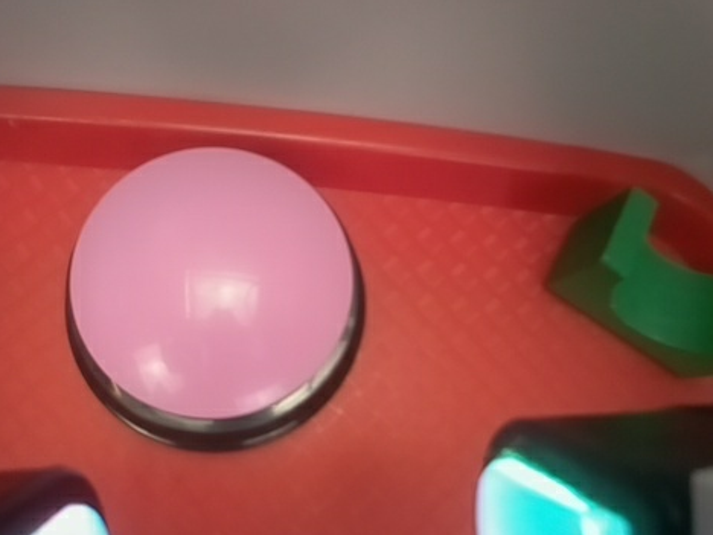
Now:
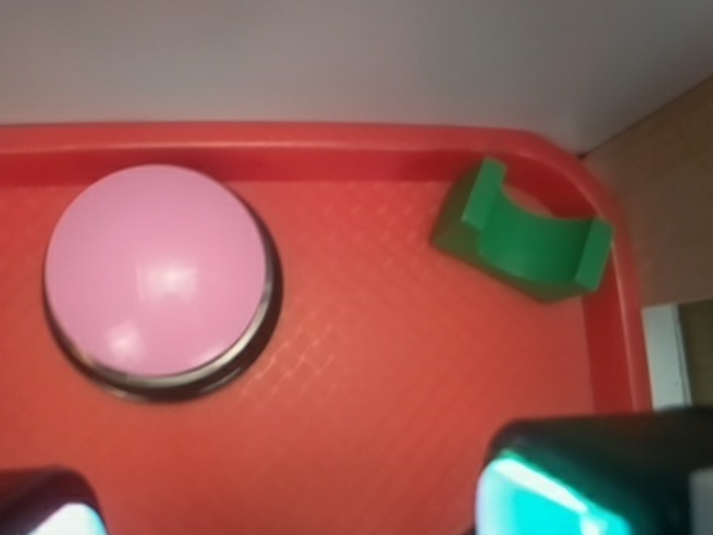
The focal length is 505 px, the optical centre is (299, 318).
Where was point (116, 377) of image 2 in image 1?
[140, 409]
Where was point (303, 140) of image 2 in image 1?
[407, 145]
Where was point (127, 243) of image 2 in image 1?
[178, 239]
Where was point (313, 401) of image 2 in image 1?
[383, 470]
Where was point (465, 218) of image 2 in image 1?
[606, 260]
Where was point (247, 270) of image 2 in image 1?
[328, 293]
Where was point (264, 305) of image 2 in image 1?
[343, 343]
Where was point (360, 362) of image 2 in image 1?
[447, 426]
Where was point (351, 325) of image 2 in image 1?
[440, 378]
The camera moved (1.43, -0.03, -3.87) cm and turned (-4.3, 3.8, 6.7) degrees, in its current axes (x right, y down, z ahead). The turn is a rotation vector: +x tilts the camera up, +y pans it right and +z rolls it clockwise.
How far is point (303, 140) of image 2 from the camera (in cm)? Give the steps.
Match in image 1: (407, 145)
Lens distortion: small
Corrected for the turn = (407, 145) rotated by (4.3, -3.8, -6.7) degrees = (352, 94)
Disparity in x = 352 - 303 = 49 px
Pixels from centre = 352 - 299 = 53 px
Depth = (focal length · move right - pixels from centre · move ahead) / disparity = (505 · 1.43 - 53 · (-3.87)) / 49 = (722.15 - (-205.11)) / 49 = 927.26 / 49 = 18.9 cm
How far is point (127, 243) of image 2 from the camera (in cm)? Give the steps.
Match in image 1: (178, 239)
Lens distortion: small
Corrected for the turn = (178, 239) rotated by (4.3, -3.8, -6.7) degrees = (129, 215)
Disparity in y = 215 - 243 = -28 px
Pixels from centre = 215 - 318 = -103 px
Depth = (focal length · move down - pixels from centre · move ahead) / disparity = (505 · (-0.03) - (-103) · (-3.87)) / (-28) = (-15.15 - 398.61) / (-28) = -413.76 / (-28) = 14.8 cm
